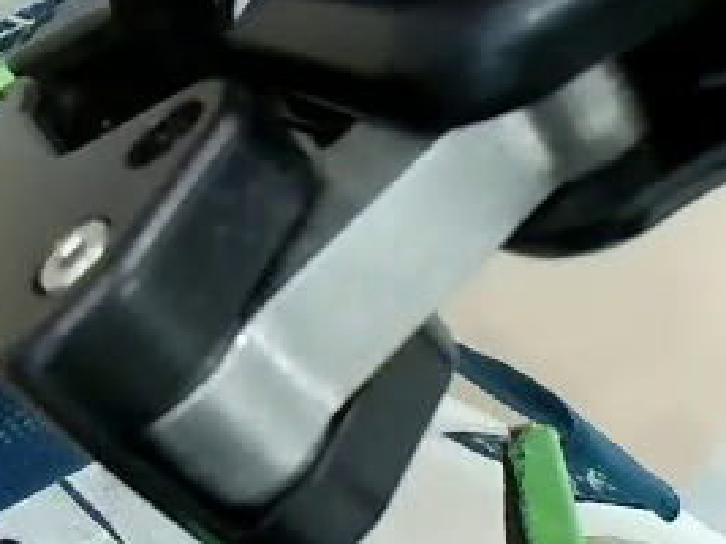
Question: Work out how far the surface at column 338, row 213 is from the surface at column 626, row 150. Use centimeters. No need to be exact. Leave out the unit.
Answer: 2

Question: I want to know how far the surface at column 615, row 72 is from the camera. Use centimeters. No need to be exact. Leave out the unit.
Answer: 6

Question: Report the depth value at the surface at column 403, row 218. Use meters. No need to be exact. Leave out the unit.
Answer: 0.06

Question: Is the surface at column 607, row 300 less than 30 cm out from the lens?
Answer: no

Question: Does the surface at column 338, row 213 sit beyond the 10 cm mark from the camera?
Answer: no

